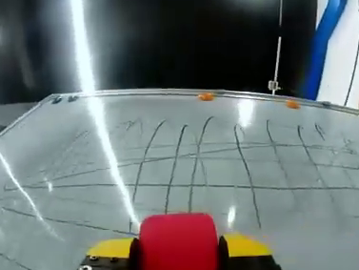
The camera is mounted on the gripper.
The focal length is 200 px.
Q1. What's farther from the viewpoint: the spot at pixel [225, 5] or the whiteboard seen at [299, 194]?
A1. Between the spot at pixel [225, 5] and the whiteboard seen at [299, 194], the one lying at greater depth is the spot at pixel [225, 5].

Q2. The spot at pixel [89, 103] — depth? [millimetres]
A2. From the viewpoint of this photo, the spot at pixel [89, 103] is 367 millimetres away.

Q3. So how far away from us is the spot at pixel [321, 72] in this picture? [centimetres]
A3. The distance from the camera to the spot at pixel [321, 72] is 108 centimetres.

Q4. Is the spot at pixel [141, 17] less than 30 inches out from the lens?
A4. no

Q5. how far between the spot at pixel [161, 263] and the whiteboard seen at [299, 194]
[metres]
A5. The distance separating the spot at pixel [161, 263] and the whiteboard seen at [299, 194] is roughly 0.14 metres.

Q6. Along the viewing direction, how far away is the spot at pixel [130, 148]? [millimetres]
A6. In camera coordinates, the spot at pixel [130, 148] has a depth of 228 millimetres.

